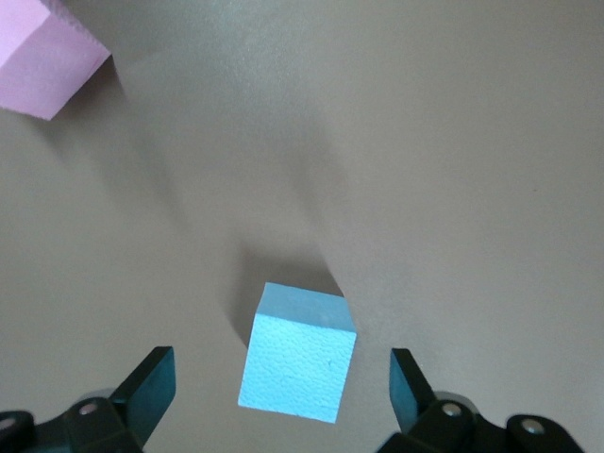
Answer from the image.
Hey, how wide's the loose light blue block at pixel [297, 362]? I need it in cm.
5.9
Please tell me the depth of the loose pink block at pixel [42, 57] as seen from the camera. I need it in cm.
20.2
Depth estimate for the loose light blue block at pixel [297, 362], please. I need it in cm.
21.2
